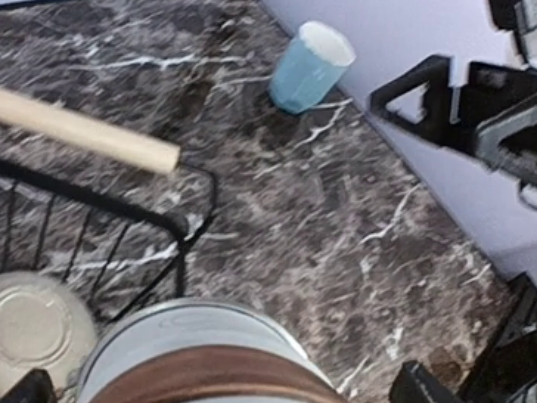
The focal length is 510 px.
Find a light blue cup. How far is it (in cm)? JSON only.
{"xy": [310, 67], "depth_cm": 63.5}
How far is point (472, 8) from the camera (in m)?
0.682
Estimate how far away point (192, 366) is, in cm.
8.5
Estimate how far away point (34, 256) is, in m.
0.420
